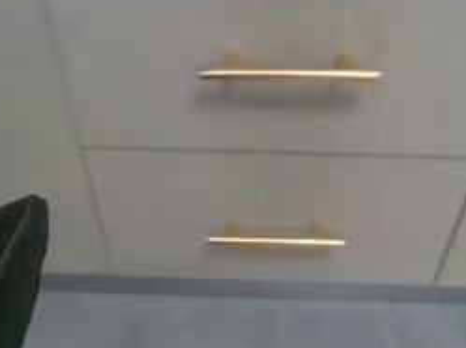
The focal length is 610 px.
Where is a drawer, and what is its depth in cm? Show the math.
Position in the image: (386, 201)
Endpoints: (102, 211), (455, 222)
Apparent size = sqrt((455 - 102)^2 + (222 - 211)^2) = 353 px
Physical size ≈ 40.9 cm
Depth = focal length * physical size / apparent size = 610 * 40.9 / 353 = 70.7 cm
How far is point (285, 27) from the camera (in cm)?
52.0
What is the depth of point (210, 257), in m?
0.778
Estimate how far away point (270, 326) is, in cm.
80.8
